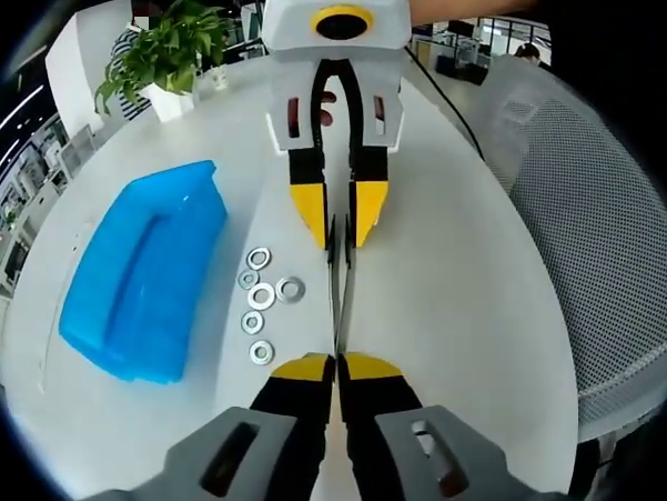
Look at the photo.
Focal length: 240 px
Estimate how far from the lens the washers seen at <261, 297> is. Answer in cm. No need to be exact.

15 centimetres, roughly.

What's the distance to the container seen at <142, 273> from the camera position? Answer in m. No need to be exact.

I'd estimate 0.16 metres.

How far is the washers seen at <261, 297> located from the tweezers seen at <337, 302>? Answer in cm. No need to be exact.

They're about 5 centimetres apart.

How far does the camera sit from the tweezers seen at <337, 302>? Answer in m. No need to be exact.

It's roughly 0.14 metres from the lens.

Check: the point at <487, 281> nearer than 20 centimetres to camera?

yes

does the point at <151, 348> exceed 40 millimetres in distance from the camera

yes

